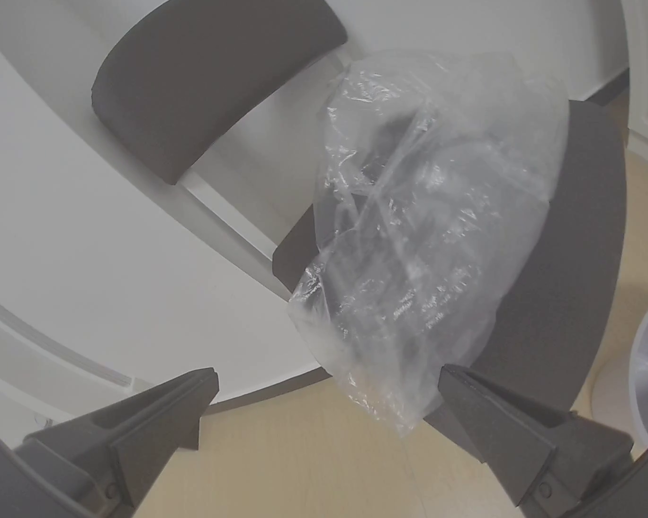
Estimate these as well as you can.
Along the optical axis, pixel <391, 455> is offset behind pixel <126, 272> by 13 cm.
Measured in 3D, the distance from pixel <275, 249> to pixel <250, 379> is 45 cm.
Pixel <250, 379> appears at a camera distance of 62 cm.
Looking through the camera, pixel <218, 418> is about 80 cm away.
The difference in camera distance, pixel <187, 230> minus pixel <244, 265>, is -7 cm.
